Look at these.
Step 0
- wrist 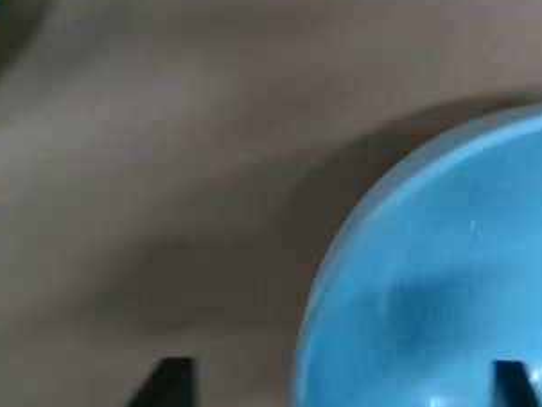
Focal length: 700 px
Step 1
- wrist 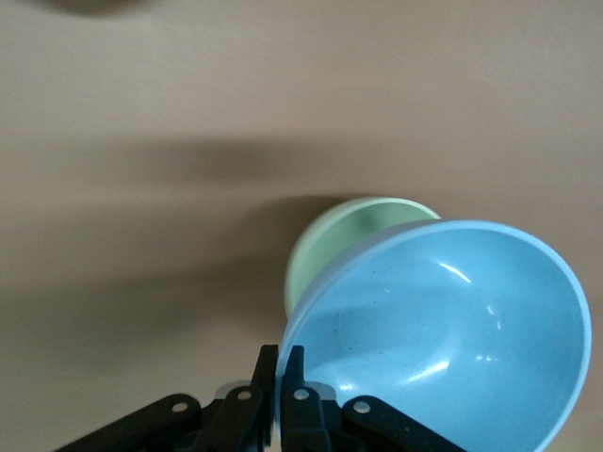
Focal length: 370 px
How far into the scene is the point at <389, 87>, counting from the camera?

28.3 cm.

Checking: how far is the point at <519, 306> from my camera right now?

17.9 cm.

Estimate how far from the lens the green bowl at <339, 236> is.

27.7 cm.

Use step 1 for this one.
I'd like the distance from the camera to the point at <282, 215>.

29.5 cm.

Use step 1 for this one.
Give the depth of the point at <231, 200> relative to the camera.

28.1 cm.

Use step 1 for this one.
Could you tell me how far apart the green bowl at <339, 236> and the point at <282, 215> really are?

5.1 cm.

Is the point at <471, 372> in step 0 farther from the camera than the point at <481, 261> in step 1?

Yes.

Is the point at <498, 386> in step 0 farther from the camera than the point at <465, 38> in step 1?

No.

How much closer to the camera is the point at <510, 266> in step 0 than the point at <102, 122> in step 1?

3.3 cm.

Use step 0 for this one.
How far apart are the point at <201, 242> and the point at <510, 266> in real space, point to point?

9.4 cm.

